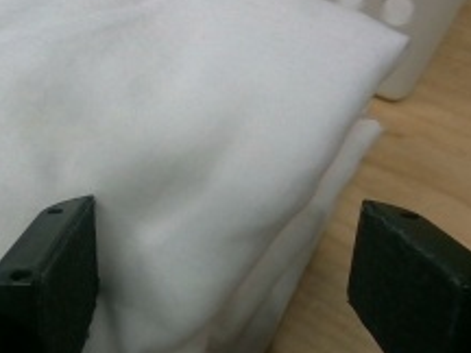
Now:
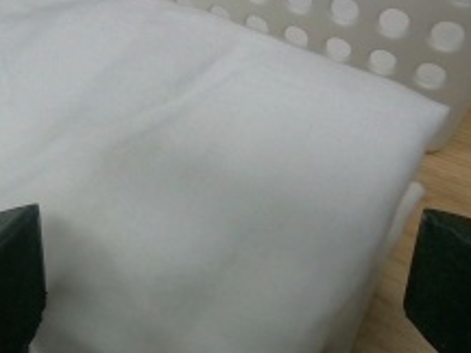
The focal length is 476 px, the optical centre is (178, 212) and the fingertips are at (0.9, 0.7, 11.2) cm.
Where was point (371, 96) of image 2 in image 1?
[332, 22]
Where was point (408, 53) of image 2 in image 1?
out of view
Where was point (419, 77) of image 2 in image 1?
[387, 12]
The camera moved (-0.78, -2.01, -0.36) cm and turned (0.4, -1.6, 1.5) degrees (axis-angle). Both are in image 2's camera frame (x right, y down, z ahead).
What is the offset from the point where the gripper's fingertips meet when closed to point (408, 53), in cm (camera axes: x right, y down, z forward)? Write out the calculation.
Same point in image 1: out of view, so can't triangulate
Estimated depth ≈ 13.8 cm
Right of the camera ≈ 6.8 cm
Down from the camera ≈ -4.7 cm
Offset = (right, down, depth) - fingertips = (6.8, -4.7, 13.8) - (0.9, 0.7, 11.2) = (5.9, -5.4, 2.6) cm
Would the fingertips close on that exact spot? no
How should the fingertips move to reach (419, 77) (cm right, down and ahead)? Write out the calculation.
Same point in image 1: (387, 12)
Lens distortion: small
With the camera's turn undone = (387, 12) rotated by (-0.4, 1.6, -1.5) degrees = (397, 8)
Parallax in y = 8 - 77 = -69 px
Pixels from centre = 8 - 212 = -204 px
Depth = (focal length × move down - pixels from centre × move ahead) / parallax = (476 × (-2.01) - (-204) × (-0.36)) / (-69) = (-956.76 - 73.44) / (-69) = -1030.2 / (-69) = 14.9 cm
Right of the camera = (x - centre x) × depth / focal length = (419 - 178) × 14.9 / 476 = 7.5 cm
Down from the camera = (y - centre y) × depth / focal length = (77 - 212) × 14.9 / 476 = -4.2 cm
Offset = (right, down, depth) - fingertips = (7.5, -4.2, 14.9) - (0.9, 0.7, 11.2) = (6.6, -4.9, 3.7) cm
Would the fingertips close on that exact spot? no
